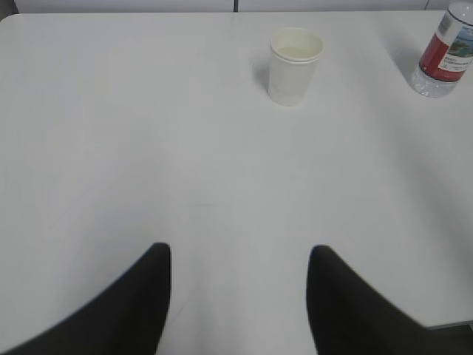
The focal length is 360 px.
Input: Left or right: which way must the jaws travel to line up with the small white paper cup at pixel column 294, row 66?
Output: right
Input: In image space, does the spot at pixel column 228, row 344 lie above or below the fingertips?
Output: below
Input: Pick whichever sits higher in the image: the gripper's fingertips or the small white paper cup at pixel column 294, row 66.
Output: the small white paper cup at pixel column 294, row 66
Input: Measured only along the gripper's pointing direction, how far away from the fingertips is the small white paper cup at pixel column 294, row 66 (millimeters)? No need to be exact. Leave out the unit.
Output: 369
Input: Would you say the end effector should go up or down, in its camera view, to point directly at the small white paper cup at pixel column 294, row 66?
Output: up
